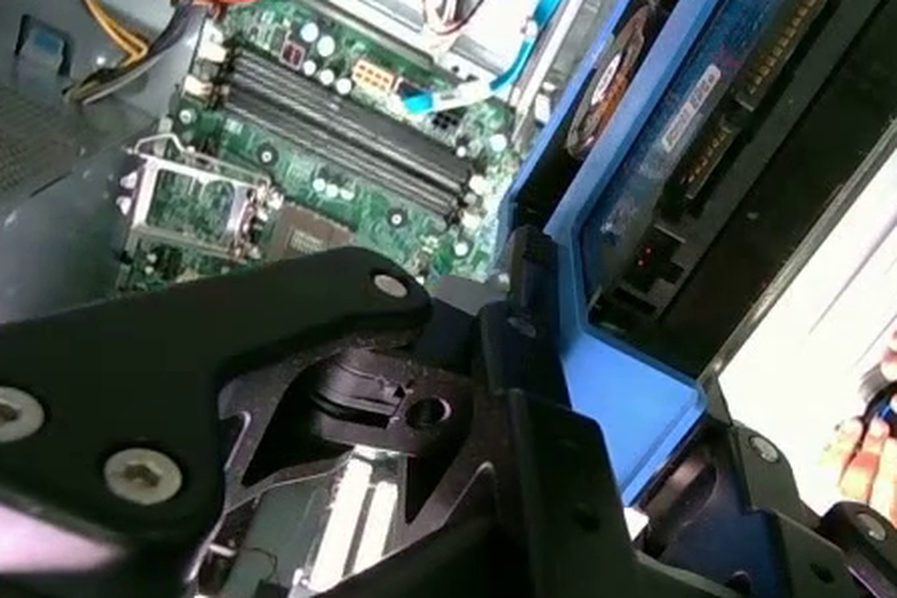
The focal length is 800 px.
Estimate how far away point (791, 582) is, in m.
0.092
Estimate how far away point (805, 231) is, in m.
0.133
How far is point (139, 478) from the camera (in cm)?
6.7
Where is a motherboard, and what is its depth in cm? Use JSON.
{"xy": [285, 151], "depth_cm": 41.8}
